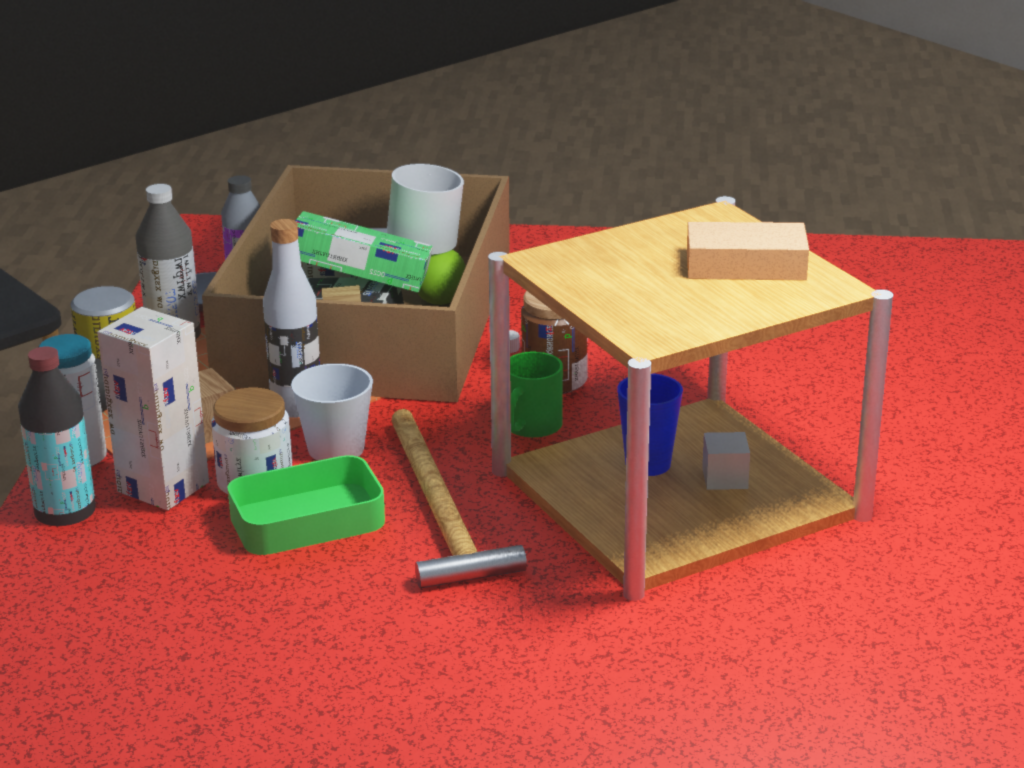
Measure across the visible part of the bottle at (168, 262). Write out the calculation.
Actual size ≈ 6.5 cm
Opposite edges: (139, 265), (193, 260)
Apparent size = √((193 - 139)² + (265 - 260)²) = 54 px
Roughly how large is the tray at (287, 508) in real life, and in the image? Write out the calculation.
Actual size ≈ 16.3 cm
Opposite edges: (231, 520), (382, 489)
Apparent size = √((382 - 231)² + (520 - 489)²) = 154 px
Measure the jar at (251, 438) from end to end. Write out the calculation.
Actual size ≈ 9.6 cm
Opposite edges: (246, 388), (255, 473)
Apparent size = √((255 - 246)² + (473 - 388)²) = 85 px
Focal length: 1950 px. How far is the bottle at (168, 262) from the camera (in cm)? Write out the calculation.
Distance = focal length × actual size / apparent size = 1950 × 6.5 / 54 = 234.7 cm
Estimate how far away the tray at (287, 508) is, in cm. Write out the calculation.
Distance = focal length × actual size / apparent size = 1950 × 16.3 / 154 = 206.4 cm
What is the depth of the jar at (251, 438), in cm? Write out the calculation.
Distance = focal length × actual size / apparent size = 1950 × 9.6 / 85 = 220.2 cm
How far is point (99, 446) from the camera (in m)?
2.167
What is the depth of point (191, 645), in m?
1.881
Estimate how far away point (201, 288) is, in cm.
255.2
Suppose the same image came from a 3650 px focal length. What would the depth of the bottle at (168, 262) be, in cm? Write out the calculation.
Distance = focal length × actual size / apparent size = 3650 × 6.5 / 54 = 439.4 cm
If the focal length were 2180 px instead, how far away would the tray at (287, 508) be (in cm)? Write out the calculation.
Distance = focal length × actual size / apparent size = 2180 × 16.3 / 154 = 230.7 cm
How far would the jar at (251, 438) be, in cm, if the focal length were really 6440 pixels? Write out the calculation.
Distance = focal length × actual size / apparent size = 6440 × 9.6 / 85 = 727.3 cm
